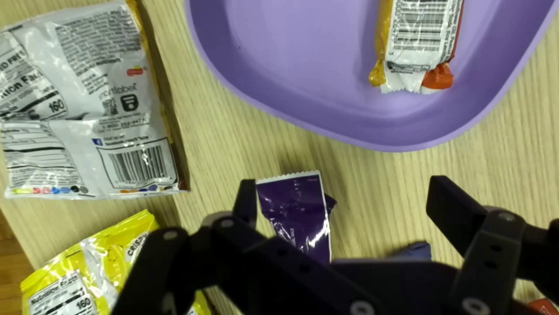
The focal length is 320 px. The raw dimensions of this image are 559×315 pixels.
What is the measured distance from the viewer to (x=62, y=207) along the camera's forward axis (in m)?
0.24

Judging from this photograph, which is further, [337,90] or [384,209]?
[384,209]

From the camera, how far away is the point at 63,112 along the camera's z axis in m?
0.20

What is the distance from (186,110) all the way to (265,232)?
104 mm

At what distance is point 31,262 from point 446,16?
34.2 cm

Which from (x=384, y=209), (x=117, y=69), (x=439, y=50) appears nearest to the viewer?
(x=439, y=50)

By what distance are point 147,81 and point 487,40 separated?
0.20 metres

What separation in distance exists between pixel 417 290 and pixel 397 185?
0.476ft

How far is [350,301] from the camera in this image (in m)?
0.07

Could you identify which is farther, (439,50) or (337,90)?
(337,90)

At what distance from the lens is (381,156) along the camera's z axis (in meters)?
0.21

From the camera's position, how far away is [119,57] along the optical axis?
0.19 metres

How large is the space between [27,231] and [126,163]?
0.13 metres

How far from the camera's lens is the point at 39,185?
0.22 m

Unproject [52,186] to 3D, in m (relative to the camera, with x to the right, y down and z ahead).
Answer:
(-0.159, 0.022, 0.220)

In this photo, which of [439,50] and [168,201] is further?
[168,201]

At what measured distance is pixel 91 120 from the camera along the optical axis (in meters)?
0.19

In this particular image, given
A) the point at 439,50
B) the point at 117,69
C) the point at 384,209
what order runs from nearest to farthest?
the point at 439,50 < the point at 117,69 < the point at 384,209

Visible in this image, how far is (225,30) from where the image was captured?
0.642ft

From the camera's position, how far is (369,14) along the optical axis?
0.19 meters

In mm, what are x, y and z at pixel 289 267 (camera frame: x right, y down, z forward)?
(2, 29, 82)

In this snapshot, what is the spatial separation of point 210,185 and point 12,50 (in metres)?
0.14

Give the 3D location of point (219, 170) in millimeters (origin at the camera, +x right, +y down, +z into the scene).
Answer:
(-45, 12, 227)
